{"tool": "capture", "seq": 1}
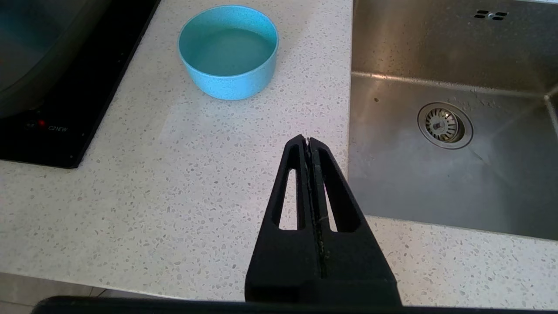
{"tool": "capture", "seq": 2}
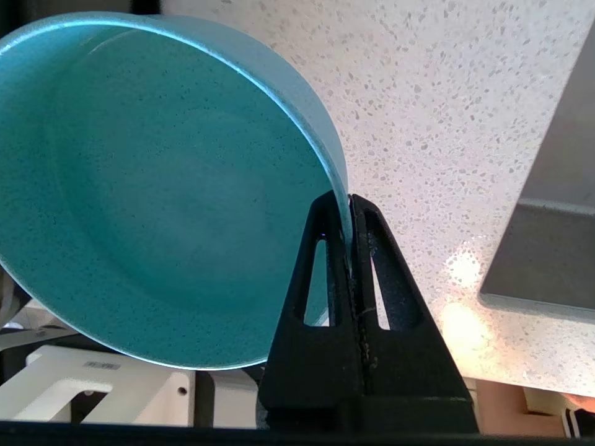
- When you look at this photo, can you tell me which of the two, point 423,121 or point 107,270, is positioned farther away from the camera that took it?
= point 423,121
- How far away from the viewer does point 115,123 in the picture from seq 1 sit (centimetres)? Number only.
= 32.8
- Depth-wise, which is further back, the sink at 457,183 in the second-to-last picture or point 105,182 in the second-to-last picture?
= sink at 457,183 in the second-to-last picture
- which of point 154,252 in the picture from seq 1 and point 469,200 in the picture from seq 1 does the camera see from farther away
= point 469,200 in the picture from seq 1
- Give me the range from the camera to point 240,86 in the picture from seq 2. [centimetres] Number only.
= 15.0
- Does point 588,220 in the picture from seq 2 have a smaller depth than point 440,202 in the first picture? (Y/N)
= N
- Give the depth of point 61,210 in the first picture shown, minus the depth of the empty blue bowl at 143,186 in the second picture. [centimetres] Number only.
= 10.2
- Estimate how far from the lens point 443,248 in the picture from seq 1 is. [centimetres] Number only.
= 27.6
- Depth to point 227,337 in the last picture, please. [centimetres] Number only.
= 17.8
